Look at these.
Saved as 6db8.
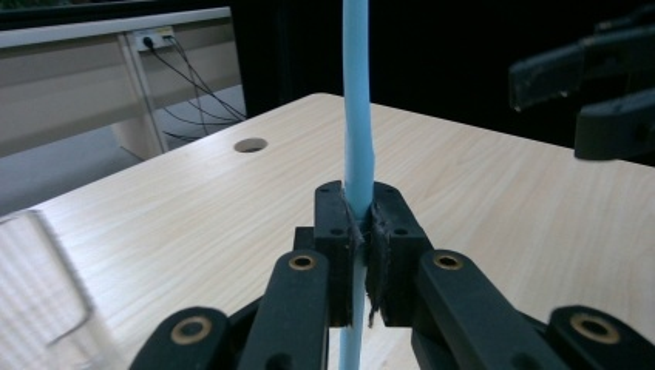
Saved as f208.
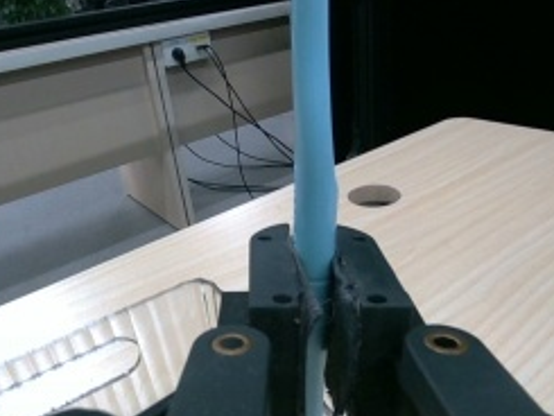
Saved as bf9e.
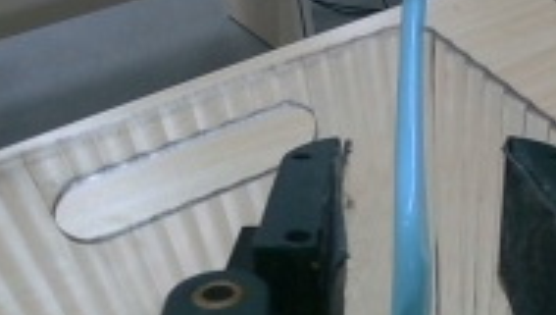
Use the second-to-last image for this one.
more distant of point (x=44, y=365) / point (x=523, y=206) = Point (x=523, y=206)
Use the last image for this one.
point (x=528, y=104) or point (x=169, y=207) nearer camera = Point (x=528, y=104)
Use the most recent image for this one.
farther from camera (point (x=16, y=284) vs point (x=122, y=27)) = Point (x=122, y=27)
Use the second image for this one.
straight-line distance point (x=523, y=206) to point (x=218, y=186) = 173 centimeters
